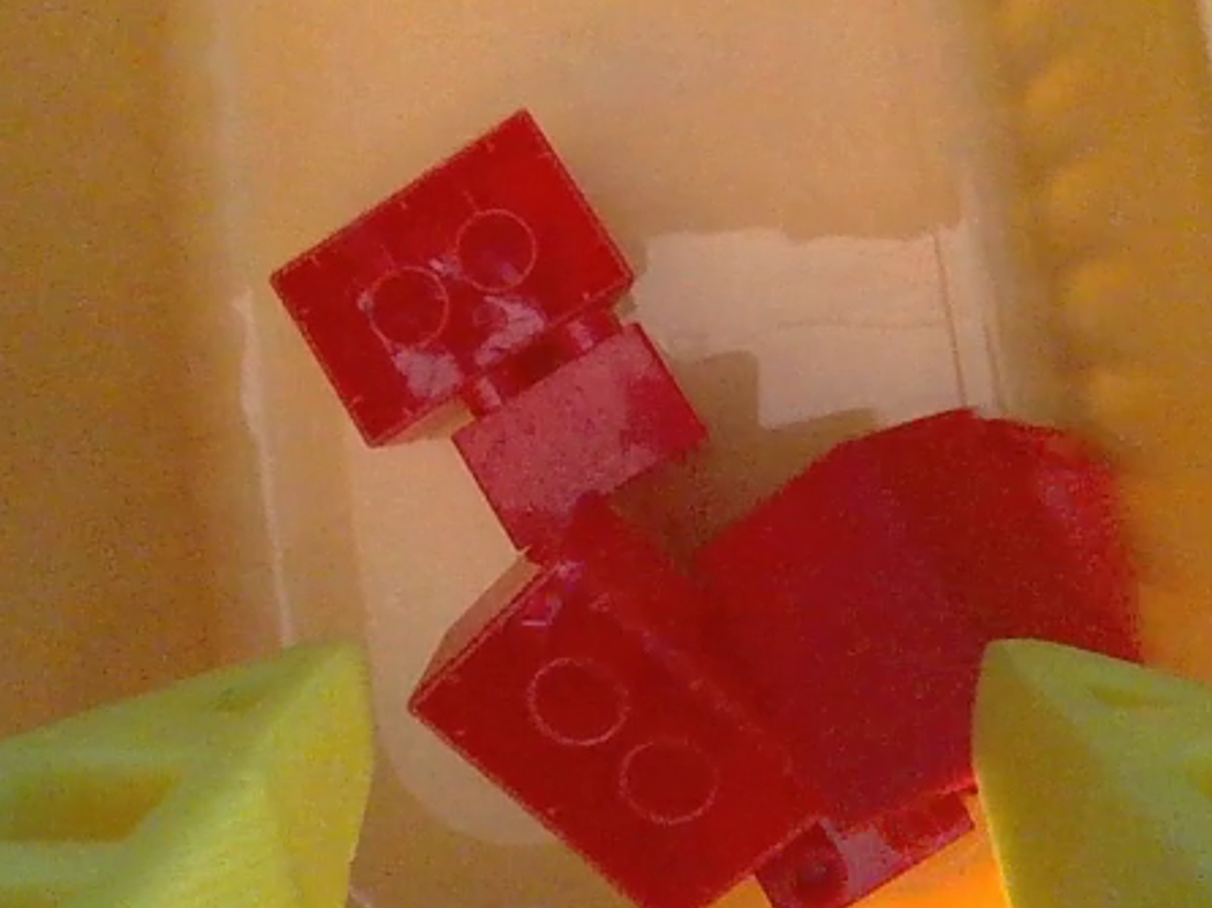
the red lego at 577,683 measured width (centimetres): 3.1
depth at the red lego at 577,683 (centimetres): 13.7
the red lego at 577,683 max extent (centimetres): 4.8
